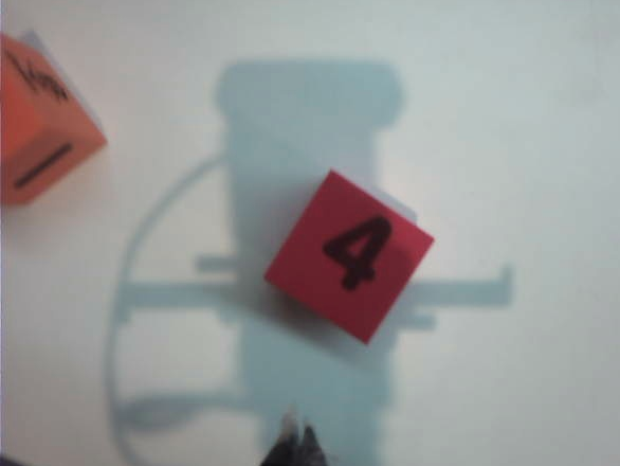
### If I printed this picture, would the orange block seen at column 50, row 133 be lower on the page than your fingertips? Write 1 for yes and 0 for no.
0

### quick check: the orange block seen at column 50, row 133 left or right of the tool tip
Left

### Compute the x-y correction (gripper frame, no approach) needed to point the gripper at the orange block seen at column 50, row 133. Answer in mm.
Left by 109 mm, up by 21 mm

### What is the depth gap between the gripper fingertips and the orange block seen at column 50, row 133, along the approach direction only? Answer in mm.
121 mm

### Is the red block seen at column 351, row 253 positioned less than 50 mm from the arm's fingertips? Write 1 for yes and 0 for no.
0

